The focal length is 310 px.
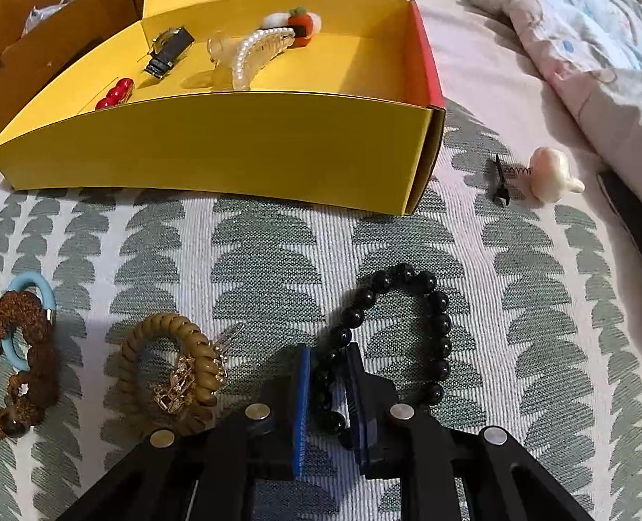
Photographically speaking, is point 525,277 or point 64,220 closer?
point 525,277

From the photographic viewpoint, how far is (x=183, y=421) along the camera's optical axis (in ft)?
0.340

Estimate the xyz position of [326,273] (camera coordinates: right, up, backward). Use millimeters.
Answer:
(2, -5, -126)

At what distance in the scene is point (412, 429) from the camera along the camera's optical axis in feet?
0.221

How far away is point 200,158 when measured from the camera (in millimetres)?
122

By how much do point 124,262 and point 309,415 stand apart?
0.402 ft

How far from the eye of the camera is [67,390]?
0.112 meters

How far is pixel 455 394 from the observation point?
0.348ft

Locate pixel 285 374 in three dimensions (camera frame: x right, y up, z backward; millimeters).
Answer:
(-14, -44, -114)

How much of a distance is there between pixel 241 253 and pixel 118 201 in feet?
0.358

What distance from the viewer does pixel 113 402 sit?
0.111m

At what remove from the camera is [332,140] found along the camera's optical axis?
103mm

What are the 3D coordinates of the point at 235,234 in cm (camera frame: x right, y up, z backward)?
(-3.8, 1.2, -13.4)

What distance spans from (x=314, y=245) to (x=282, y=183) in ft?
0.097

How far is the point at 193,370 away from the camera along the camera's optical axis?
11.2 cm

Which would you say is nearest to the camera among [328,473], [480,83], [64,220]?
[328,473]

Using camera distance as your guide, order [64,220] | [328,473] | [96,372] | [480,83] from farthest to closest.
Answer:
[480,83] → [64,220] → [96,372] → [328,473]

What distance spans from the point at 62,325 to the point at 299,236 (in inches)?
5.83

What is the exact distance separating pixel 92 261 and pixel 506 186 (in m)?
0.245

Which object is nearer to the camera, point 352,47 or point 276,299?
point 276,299

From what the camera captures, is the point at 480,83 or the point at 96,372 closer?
the point at 96,372

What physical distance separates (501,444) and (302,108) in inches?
4.52

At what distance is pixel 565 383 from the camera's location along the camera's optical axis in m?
0.101
